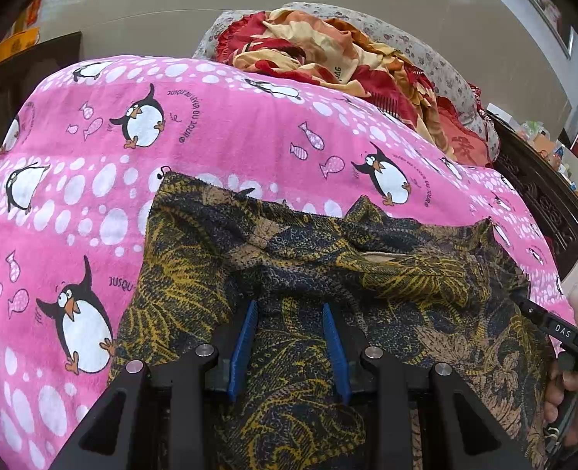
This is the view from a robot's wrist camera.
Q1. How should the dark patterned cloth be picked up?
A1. Pinch a raised fold and lift gently

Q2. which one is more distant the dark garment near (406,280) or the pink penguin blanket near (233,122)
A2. the pink penguin blanket

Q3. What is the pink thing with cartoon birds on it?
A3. A penguin-print blanket or sheet

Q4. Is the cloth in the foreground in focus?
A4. Yes, it looks sharp

